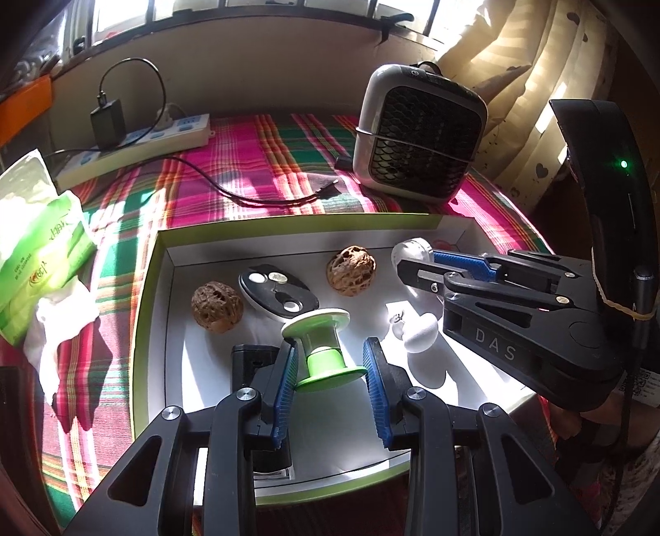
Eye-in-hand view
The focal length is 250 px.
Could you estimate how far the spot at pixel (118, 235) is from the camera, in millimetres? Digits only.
162
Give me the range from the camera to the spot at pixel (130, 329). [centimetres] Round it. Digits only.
12
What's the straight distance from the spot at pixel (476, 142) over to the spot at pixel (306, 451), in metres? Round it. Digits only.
0.27
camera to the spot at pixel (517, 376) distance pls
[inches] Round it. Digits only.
3
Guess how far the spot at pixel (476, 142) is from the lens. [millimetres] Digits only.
180
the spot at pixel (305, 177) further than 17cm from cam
Yes
